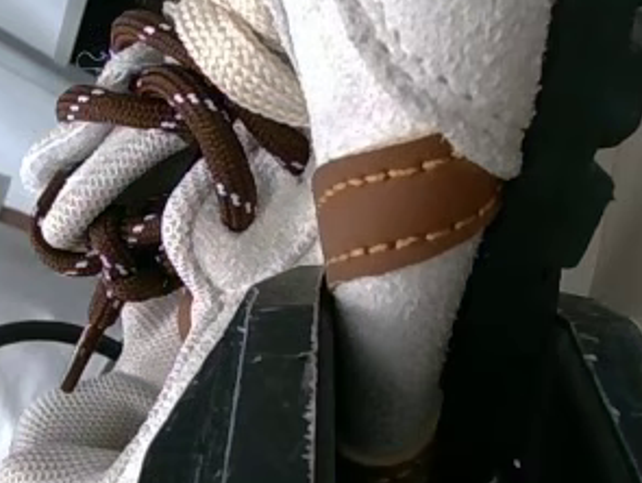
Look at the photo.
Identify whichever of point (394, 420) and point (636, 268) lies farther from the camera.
point (636, 268)
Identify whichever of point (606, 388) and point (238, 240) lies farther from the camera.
point (238, 240)
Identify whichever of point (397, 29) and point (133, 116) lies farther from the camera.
point (133, 116)
